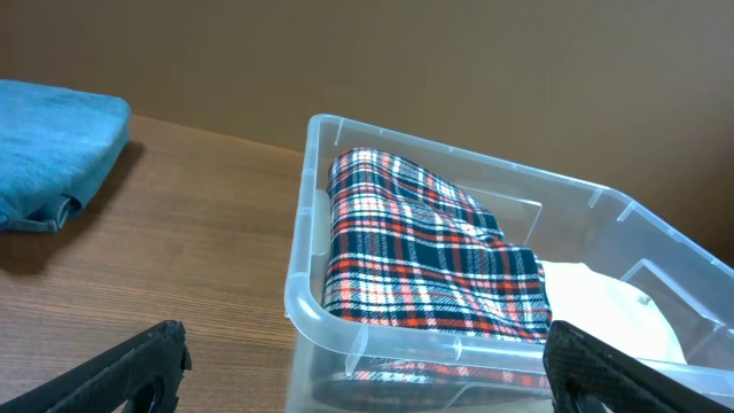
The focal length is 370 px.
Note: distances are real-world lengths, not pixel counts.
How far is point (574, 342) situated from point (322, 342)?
0.095 meters

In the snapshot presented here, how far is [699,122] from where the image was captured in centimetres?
63.9

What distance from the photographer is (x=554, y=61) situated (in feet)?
1.834

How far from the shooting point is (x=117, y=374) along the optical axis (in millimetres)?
70

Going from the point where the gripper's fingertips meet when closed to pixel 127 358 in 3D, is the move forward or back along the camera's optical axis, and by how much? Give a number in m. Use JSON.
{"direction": "back", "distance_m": 0.022}

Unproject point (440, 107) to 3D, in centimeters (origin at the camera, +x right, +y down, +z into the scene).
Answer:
(11.2, -15.7, 58.4)

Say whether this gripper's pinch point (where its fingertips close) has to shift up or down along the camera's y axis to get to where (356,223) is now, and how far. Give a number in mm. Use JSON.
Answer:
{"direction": "up", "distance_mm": 23}

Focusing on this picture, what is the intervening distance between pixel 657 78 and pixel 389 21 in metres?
0.442

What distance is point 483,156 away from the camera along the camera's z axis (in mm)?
409

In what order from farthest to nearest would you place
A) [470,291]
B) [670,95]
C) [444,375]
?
[670,95]
[470,291]
[444,375]

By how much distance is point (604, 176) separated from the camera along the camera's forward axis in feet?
2.248

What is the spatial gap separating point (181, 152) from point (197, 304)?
0.274 m

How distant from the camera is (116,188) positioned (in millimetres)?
397

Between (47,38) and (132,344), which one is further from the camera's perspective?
(47,38)

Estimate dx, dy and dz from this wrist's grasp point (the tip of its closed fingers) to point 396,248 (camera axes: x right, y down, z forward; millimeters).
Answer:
(19, -6, 155)

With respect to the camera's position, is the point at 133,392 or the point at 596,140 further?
the point at 596,140

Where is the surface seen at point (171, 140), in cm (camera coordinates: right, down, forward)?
(-27.7, -9.4, 51.8)

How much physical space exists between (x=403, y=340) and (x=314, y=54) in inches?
18.38

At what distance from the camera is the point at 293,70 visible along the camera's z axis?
53.5 centimetres

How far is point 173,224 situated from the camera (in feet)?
1.231

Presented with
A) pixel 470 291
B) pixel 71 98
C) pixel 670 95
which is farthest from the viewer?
pixel 670 95

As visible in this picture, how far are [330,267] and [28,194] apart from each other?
0.263 meters

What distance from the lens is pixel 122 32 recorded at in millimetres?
488

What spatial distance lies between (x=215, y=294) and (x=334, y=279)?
14.6 centimetres

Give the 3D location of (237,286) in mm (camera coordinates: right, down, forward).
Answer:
(-117, 70, 330)

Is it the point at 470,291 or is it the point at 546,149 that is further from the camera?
the point at 546,149

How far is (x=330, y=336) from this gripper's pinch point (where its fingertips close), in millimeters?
59
